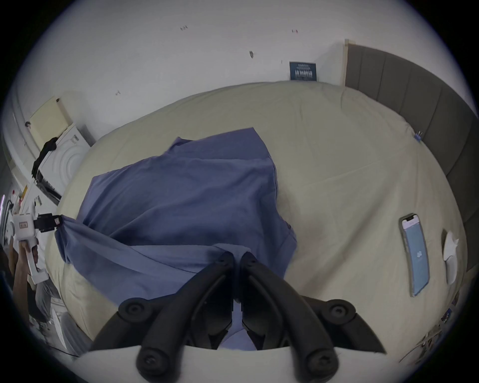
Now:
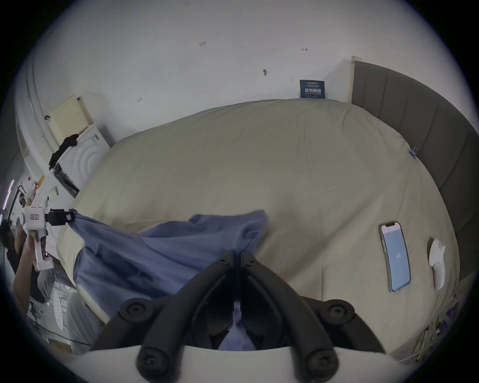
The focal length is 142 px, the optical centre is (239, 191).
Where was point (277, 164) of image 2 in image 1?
[271, 147]
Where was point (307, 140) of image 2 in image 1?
[304, 119]
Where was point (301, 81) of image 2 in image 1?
[291, 63]
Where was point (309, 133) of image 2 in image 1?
[306, 112]
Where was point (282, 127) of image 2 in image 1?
[273, 107]
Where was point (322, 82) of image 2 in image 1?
[314, 65]
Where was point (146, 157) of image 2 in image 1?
[121, 152]
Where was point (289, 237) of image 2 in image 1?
[297, 244]
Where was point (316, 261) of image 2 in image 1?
[335, 274]
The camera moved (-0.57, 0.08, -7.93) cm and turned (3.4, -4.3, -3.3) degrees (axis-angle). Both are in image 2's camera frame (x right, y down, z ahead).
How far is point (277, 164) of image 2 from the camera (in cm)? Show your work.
Same point in image 1: (271, 147)
Lens distortion: small
Corrected for the turn = (271, 147) rotated by (-3.4, 4.3, 3.3) degrees = (284, 157)
Disparity in x = 284 - 277 = 7 px, too small to triangulate
Estimated depth ≈ 34.7 cm
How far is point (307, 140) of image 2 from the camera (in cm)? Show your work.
Same point in image 1: (304, 119)
Lens distortion: too large to triangulate
Estimated depth ≈ 38.9 cm
